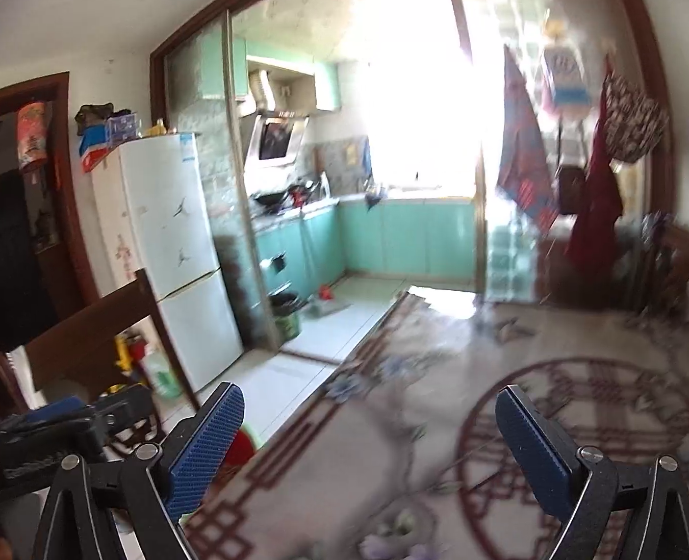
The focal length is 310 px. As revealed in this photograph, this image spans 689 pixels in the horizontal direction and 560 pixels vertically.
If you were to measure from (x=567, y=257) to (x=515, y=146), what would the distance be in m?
0.423

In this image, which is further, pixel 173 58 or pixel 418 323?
pixel 173 58

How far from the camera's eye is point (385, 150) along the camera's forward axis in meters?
3.026

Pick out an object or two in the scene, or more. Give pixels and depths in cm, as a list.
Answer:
- bin (240, 450): 52.4 cm

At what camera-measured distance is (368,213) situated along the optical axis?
280.7cm

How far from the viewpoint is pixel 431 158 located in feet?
9.228

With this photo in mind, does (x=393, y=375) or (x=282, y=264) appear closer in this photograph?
(x=393, y=375)

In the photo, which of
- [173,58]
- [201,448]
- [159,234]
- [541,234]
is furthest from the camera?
[173,58]

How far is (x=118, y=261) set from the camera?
1.480 metres

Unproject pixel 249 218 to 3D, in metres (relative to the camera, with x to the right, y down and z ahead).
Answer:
(-0.544, -0.353, 1.725)

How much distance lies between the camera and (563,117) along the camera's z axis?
0.727m

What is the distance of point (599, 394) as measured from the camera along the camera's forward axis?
333mm

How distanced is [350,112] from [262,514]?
3471 millimetres

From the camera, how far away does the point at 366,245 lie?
2.946m

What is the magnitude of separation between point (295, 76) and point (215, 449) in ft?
10.742

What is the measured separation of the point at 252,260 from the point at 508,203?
4.538 feet

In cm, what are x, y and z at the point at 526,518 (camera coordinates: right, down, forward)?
(18.0, 24.0, 20.9)

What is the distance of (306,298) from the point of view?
2.506 meters
